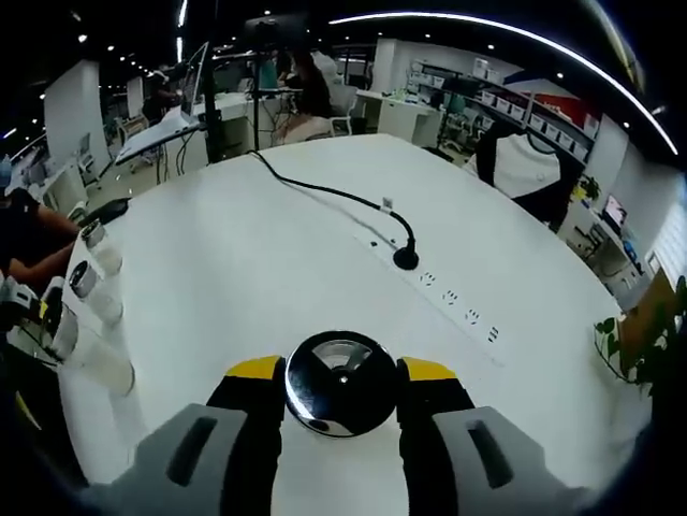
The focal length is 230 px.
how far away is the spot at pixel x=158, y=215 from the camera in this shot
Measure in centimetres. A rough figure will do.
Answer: The camera is 35 cm from the spot at pixel x=158, y=215.
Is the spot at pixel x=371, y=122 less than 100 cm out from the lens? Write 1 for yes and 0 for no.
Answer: 0
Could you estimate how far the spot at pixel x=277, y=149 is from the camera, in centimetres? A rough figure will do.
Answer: 60 cm or so.
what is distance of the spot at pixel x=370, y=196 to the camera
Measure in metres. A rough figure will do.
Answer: Close to 0.45 m.
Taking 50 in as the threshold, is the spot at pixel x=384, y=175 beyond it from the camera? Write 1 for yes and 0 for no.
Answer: 0
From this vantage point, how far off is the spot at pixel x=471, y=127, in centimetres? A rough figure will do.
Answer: The depth is 312 cm.
